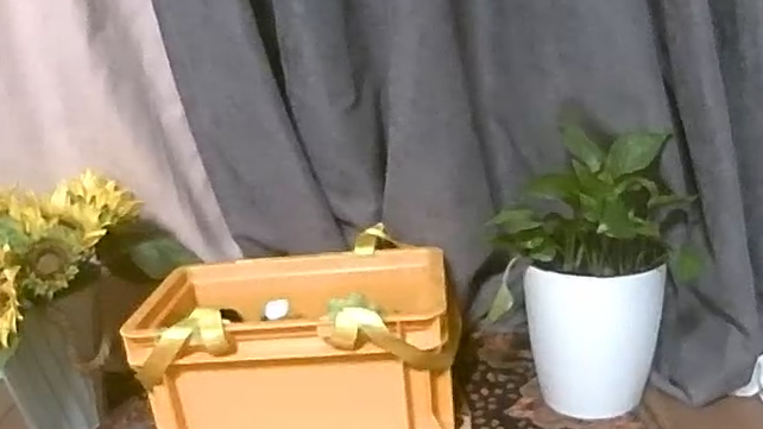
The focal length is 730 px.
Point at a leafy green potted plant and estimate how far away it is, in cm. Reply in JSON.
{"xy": [596, 228], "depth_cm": 64.4}
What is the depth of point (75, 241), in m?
0.614
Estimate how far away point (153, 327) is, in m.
0.655
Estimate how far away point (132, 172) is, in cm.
75.4
